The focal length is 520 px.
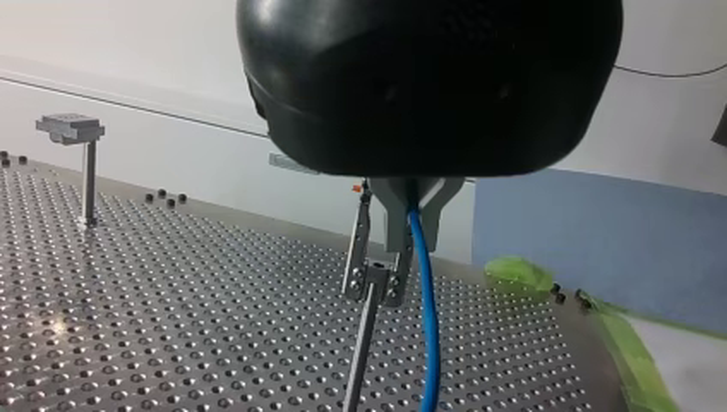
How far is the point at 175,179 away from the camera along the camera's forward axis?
120.8 cm

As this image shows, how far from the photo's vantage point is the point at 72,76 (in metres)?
1.324

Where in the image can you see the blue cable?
(427, 316)

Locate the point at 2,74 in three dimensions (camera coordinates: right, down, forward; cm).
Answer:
(-86.3, -34.7, 122.3)

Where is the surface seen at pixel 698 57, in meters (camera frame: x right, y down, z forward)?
(0.718, -0.359, 1.137)

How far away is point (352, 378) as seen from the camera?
284 mm

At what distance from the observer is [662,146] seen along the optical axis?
3.929 feet

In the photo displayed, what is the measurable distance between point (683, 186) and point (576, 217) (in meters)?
0.477

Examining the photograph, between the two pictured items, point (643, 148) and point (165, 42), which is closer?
point (643, 148)

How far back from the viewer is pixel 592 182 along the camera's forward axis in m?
1.031

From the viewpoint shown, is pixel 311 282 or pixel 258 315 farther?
pixel 311 282

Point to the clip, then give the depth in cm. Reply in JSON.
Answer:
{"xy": [374, 280], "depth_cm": 26.5}

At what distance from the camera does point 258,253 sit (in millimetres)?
573

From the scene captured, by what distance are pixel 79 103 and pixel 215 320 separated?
100.4 cm

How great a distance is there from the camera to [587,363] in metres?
0.476

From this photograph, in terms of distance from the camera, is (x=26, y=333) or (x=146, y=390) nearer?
(x=146, y=390)

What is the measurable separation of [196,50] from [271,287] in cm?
104.5

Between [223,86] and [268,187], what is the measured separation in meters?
0.358

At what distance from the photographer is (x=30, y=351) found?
34.2 centimetres
